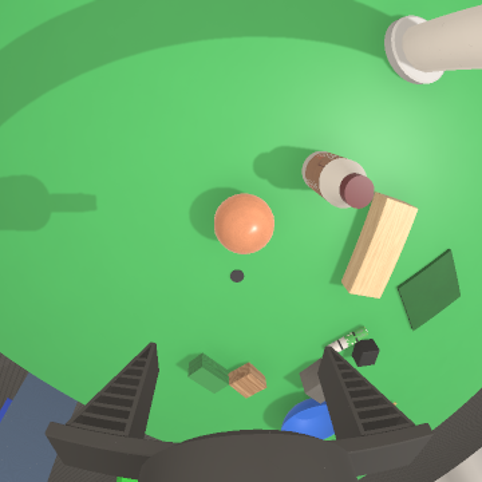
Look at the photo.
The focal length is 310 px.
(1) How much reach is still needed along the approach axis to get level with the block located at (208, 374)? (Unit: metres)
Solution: 0.232 metres.
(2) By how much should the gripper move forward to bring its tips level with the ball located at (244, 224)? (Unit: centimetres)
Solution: 19.6 centimetres.
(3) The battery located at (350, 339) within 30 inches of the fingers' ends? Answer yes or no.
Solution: Yes.
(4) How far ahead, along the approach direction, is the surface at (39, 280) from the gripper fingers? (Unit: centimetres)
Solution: 25.3 centimetres.
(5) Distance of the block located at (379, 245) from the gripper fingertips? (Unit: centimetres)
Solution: 30.2 centimetres.
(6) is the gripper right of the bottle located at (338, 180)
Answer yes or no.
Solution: No.
